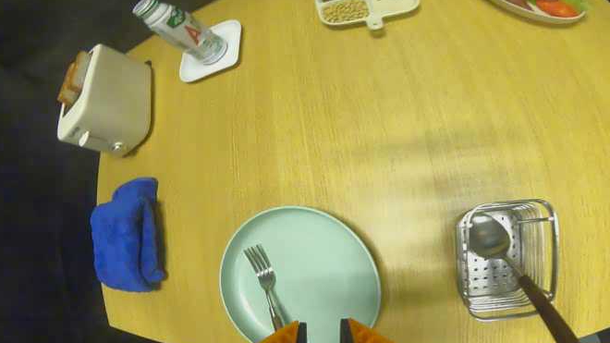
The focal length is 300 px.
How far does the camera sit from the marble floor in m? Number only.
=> Not in this picture.
Is the camera more than 0.14 meters away from the fork? (Y/N)
=> Y.
Tell me if the plate at <323, 269> is nearer to the camera than 0.16 meters. (Y/N)
=> N.
